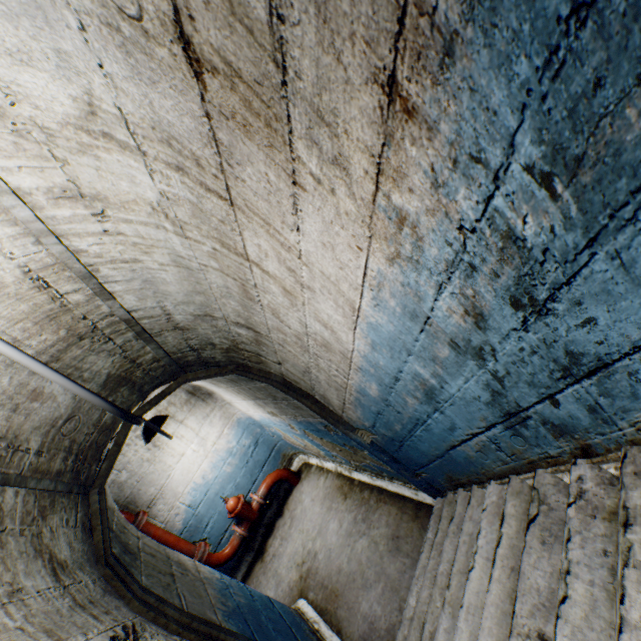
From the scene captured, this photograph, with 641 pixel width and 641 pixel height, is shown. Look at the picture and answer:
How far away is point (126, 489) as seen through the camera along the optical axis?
4.68m

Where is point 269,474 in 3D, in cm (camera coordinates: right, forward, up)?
(-88, 559, -268)

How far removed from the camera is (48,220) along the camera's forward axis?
116 cm

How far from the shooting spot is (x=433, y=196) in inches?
32.3

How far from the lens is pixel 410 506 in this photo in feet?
12.2

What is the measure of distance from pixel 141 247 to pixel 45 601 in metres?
1.66

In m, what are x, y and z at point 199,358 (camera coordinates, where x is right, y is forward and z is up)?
(-0.86, 2.29, -0.27)

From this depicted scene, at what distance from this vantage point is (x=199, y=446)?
5.31 meters

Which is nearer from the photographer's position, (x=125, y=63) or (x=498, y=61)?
(x=498, y=61)

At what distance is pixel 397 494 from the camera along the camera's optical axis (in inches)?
156

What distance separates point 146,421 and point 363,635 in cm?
305

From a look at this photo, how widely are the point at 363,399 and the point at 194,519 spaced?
4.47 metres

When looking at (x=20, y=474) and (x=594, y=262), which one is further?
(x=20, y=474)

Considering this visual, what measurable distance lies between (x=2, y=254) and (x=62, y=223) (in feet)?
0.72

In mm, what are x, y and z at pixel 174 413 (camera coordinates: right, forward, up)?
(-2355, 5180, -1497)

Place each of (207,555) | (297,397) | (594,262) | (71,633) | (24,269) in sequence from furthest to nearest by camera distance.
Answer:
(207,555) → (297,397) → (71,633) → (24,269) → (594,262)

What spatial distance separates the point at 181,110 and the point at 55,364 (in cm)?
131

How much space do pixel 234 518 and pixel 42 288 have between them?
209 inches

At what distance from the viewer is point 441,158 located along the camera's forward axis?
74 cm

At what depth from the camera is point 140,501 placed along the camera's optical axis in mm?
4762

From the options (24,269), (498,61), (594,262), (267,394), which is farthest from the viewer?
(267,394)

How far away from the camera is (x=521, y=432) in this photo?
1.54 metres

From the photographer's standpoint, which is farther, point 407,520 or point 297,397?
point 407,520
